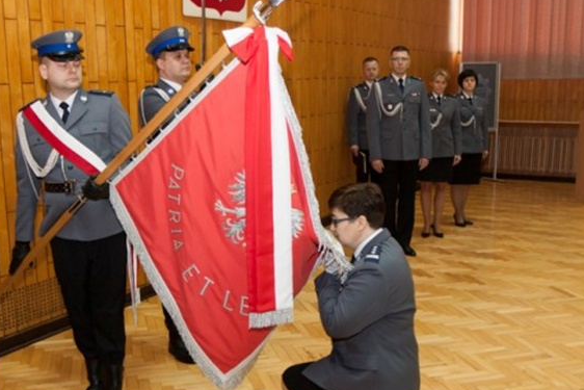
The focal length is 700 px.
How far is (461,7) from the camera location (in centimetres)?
1068

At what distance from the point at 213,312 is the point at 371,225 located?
0.67m

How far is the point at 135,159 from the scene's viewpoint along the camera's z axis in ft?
8.89

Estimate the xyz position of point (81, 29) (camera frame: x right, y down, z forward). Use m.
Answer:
(-1.28, -1.00, 4.23)

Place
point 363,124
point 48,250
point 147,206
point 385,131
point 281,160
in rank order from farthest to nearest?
point 363,124 > point 385,131 > point 48,250 > point 147,206 > point 281,160

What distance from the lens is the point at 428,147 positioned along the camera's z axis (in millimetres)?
6034

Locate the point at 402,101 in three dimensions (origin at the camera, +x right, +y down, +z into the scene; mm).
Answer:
(934, -789, 5936)

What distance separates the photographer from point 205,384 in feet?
11.2

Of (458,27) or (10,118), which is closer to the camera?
(10,118)

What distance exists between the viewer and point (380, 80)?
19.8 ft

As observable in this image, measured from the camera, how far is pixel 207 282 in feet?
8.37

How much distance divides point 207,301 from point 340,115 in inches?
204

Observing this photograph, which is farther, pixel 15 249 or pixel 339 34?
pixel 339 34

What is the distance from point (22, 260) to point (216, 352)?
993 mm

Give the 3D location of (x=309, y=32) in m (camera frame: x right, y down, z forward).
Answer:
(0.16, -1.57, 6.79)

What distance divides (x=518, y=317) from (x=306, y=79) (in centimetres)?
331

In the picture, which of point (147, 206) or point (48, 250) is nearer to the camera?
point (147, 206)

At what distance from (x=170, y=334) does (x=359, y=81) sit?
189 inches

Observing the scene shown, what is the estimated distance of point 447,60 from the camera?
1049 cm

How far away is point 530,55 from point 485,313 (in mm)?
6735

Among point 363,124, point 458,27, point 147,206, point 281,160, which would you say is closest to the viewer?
point 281,160

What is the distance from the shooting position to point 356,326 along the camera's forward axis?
91.3 inches

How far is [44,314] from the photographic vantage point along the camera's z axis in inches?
164
